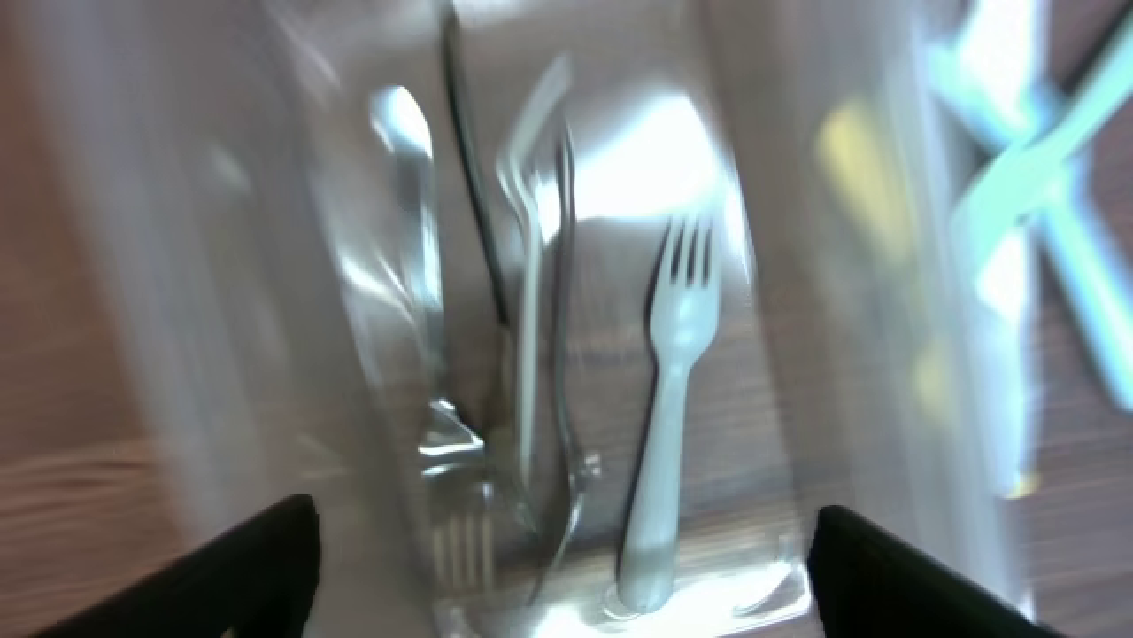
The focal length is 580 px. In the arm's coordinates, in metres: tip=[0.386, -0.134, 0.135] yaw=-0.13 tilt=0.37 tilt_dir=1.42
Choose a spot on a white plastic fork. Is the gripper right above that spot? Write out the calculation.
White plastic fork: pixel (685, 289)
Going straight down, the gripper lands at: (563, 373)
Offset right in the picture ≈ 0.050 m
Offset up in the picture ≈ 0.036 m
Picture right, in the arm's axes = (cos(yaw), sin(yaw)) = (cos(-0.13), sin(-0.13)) = (0.992, -0.130)
Picture up, in the arm's axes = (-sin(yaw), cos(yaw)) = (0.130, 0.992)
Move = offset right × picture right + offset up × picture up = 0.050 × (0.992, -0.130) + 0.036 × (0.130, 0.992) = (0.054, 0.029) m
Goal = tip + move = (0.386, -0.134) + (0.054, 0.029) = (0.440, -0.105) m
Distance to move = √(0.054² + 0.029²) = 0.061 m
Lined up (within 0.02 m)? 0.061 ≥ 0.02, so no
